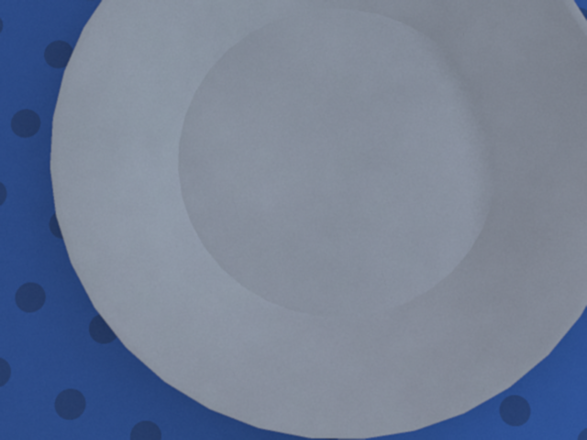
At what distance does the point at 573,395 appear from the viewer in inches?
18.91

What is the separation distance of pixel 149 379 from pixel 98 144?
0.088m

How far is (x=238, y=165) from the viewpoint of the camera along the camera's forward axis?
1.622 ft

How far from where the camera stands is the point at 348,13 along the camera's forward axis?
50.7 cm

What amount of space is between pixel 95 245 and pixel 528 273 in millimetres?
157

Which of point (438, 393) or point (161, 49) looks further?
point (161, 49)

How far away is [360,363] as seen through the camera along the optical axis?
0.472 m

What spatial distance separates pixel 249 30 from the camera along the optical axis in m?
0.505

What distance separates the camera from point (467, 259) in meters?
0.486

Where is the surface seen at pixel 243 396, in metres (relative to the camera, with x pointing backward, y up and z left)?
(-0.462, -0.062, 0.018)

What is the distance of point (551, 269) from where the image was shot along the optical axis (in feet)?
1.559

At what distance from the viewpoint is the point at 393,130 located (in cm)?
49.7

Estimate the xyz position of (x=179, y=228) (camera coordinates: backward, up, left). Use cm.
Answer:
(-48.7, -0.3, 4.2)

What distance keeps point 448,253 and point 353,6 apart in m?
0.103

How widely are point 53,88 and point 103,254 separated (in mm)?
74
